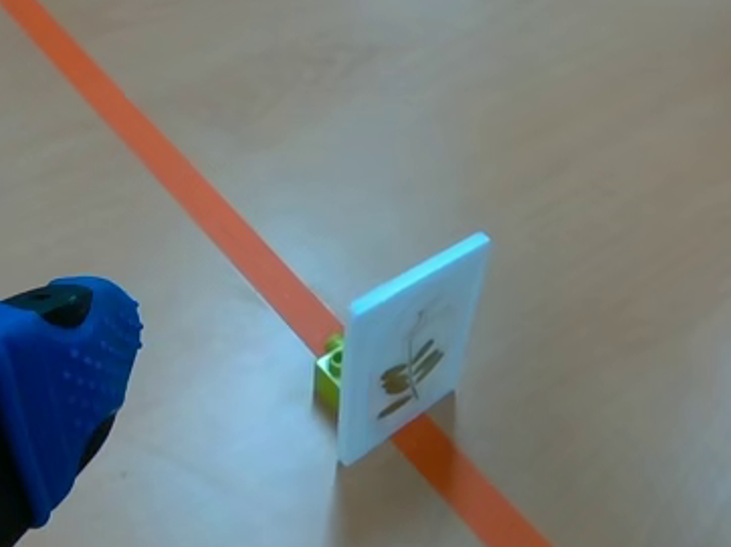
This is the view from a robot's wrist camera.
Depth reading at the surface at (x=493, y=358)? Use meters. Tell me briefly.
The scene depth at the surface at (x=493, y=358) is 0.352 m.

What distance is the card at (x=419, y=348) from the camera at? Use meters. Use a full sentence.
In camera coordinates, the card at (x=419, y=348) has a depth of 0.294 m.

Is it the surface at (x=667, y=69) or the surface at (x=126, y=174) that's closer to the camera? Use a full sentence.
Comparing the surface at (x=667, y=69) with the surface at (x=126, y=174), the nearer to the camera is the surface at (x=126, y=174).

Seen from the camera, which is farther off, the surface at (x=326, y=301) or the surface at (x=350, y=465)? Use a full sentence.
Of the surface at (x=326, y=301) and the surface at (x=350, y=465), the more remote from the camera is the surface at (x=326, y=301).

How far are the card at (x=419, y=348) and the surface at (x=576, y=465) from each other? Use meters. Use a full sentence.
The 3D distance between the card at (x=419, y=348) and the surface at (x=576, y=465) comes to 0.089 m.

